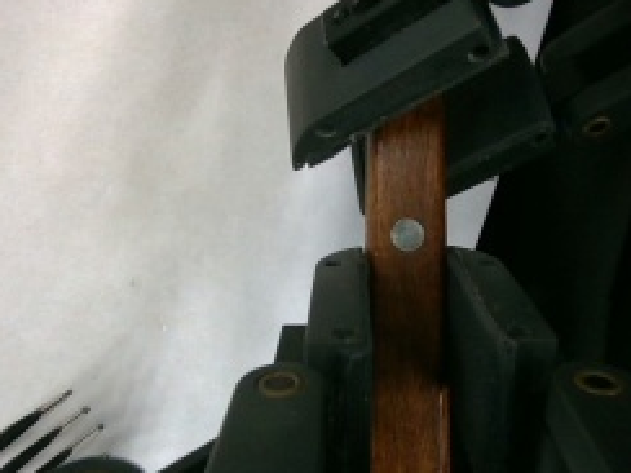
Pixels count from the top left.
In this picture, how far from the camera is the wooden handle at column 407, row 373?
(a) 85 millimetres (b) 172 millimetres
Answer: a
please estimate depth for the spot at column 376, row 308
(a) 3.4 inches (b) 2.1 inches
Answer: a
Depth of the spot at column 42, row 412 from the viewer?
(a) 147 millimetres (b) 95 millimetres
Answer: a
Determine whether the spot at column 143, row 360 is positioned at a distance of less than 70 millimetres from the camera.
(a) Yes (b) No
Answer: b
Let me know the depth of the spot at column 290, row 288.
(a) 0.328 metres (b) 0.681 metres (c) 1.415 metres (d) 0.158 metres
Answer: d
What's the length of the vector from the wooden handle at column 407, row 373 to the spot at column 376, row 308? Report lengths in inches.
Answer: 0.4 inches
